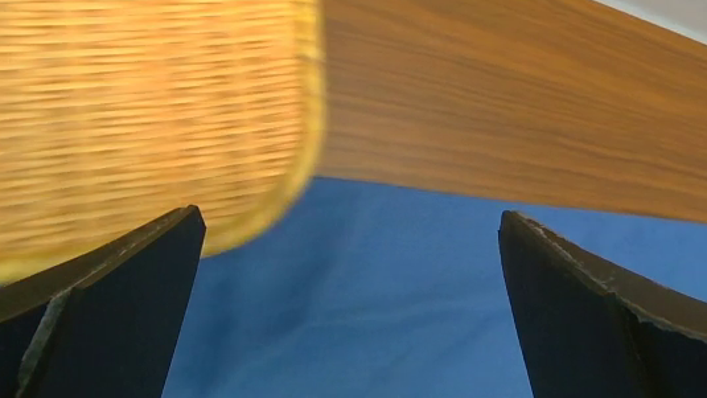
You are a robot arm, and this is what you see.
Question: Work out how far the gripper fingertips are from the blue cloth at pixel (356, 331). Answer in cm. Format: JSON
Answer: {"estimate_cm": 11.6}

